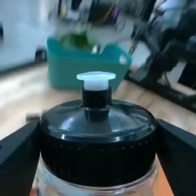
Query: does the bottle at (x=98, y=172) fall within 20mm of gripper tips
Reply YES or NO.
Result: NO
